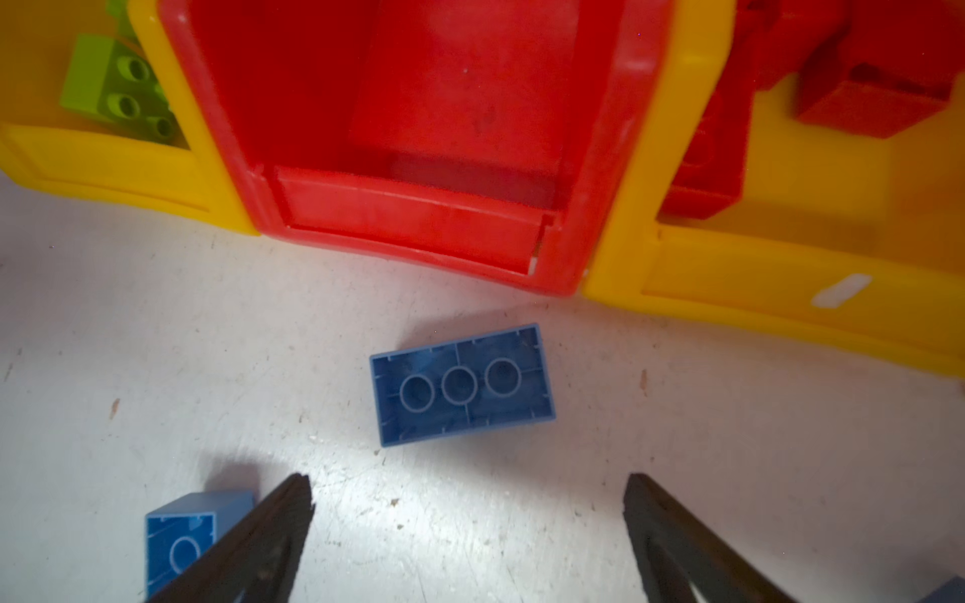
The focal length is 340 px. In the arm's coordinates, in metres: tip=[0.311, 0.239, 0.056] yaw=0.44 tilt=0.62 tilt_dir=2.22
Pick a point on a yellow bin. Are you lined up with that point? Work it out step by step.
Yellow bin: pixel (840, 290)
Where the gripper would land if lowered vertically: (477, 444)
Error right in the image ≈ 0.104 m
Error up in the image ≈ 0.052 m
Image right, in the arm's axes = (cos(yaw), sin(yaw)) = (cos(0.44), sin(0.44)) = (0.905, 0.426)
Image up, in the arm's axes = (-sin(yaw), cos(yaw)) = (-0.426, 0.905)
Move = error right · image right + error up · image up = 0.104 · (0.905, 0.426) + 0.052 · (-0.426, 0.905) = (0.072, 0.091) m
Goal = tip + move = (0.311, 0.239) + (0.072, 0.091) = (0.383, 0.330) m
Distance to move = √(0.072² + 0.091²) = 0.116 m
Lined up (within 0.02 m)? 0.116 ≥ 0.02, so no
